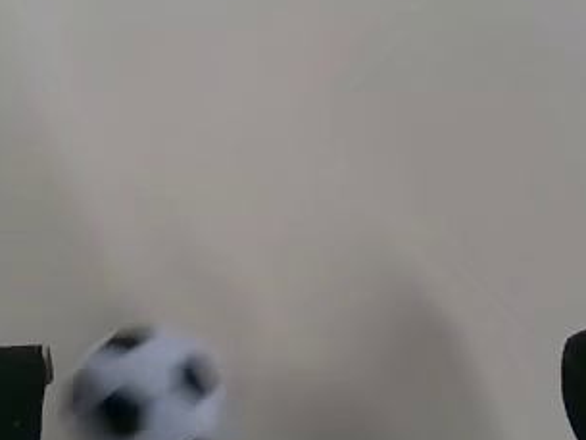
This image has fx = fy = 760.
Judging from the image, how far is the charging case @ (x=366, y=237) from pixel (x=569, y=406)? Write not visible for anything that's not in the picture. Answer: not visible
Camera-to-soccer ball range? Write not visible for anything that's not in the picture. Answer: Roughly 0.105 m.
